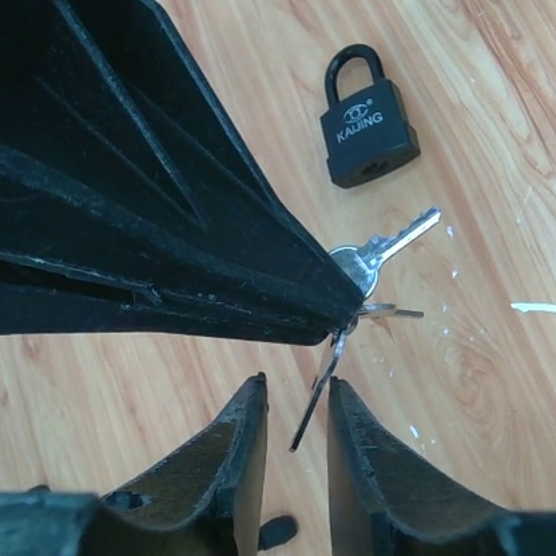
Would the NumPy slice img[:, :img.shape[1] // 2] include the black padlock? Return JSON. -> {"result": "no"}
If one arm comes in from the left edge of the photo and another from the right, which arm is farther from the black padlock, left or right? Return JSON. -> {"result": "left"}
